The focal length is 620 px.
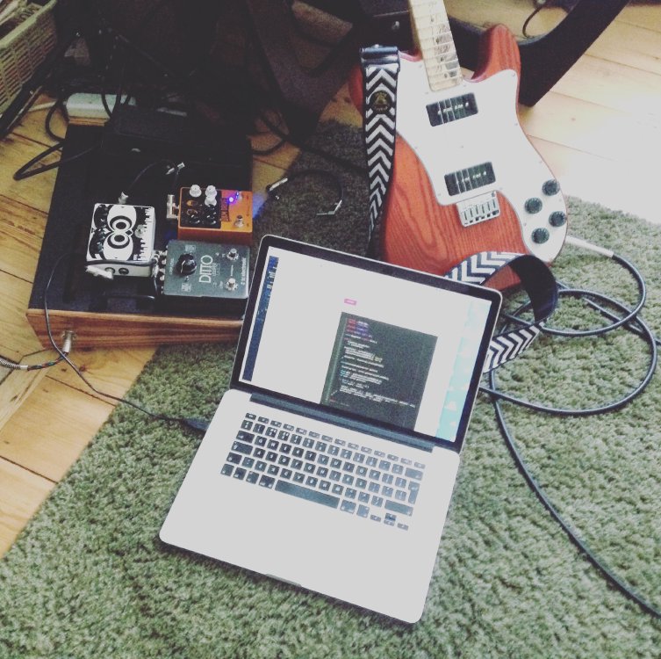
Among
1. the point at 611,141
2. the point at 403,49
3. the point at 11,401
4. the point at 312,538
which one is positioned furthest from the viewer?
the point at 611,141

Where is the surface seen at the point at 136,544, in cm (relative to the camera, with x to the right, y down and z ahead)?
(-28, 31, 91)

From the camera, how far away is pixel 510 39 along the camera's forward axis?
117 cm

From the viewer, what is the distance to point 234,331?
105 centimetres

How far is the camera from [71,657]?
834 millimetres

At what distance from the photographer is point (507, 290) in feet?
3.83

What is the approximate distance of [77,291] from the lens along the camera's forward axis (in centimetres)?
102

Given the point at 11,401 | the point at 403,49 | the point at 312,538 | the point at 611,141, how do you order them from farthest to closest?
the point at 611,141
the point at 403,49
the point at 11,401
the point at 312,538

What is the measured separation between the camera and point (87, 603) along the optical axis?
2.84 ft

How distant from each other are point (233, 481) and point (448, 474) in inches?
12.0

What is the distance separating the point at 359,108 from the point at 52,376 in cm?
70

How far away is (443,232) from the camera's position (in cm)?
112

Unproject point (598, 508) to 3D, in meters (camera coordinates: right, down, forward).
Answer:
(0.43, 0.28, 0.99)

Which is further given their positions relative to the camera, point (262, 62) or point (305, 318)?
point (262, 62)

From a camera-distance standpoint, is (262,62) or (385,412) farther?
(262,62)

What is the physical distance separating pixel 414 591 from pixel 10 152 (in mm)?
1154

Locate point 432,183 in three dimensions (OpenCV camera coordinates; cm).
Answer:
(18, -26, 110)

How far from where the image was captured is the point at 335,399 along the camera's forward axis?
2.96 feet

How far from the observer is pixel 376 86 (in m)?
1.03

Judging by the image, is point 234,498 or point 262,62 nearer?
point 234,498

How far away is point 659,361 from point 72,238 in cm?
108

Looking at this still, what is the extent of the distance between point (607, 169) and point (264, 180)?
772 millimetres

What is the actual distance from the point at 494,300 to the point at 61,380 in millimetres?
724
